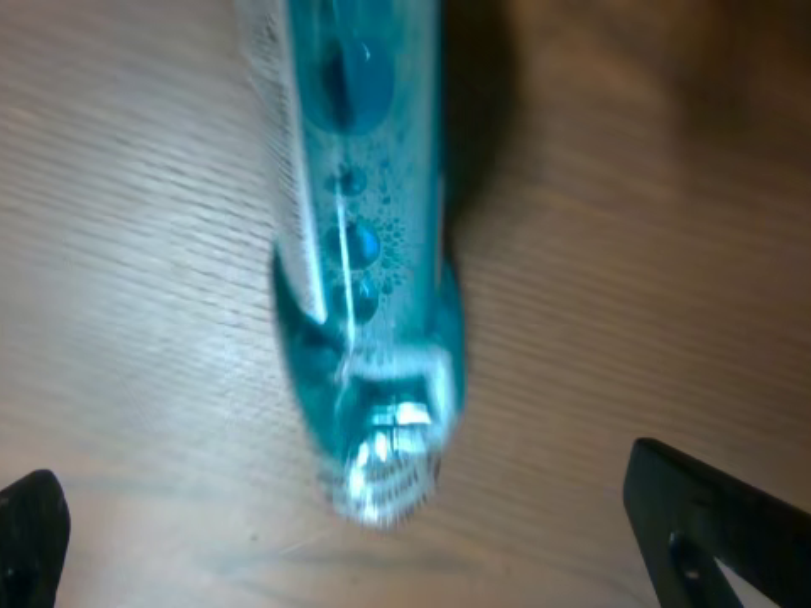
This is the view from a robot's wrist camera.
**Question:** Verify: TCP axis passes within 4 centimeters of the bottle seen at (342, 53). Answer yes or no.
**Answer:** No

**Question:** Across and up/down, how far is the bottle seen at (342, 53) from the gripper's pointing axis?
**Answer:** 0.3 centimeters to the right, then 7.1 centimeters up

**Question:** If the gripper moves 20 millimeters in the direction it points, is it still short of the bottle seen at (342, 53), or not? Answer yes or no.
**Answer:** Yes

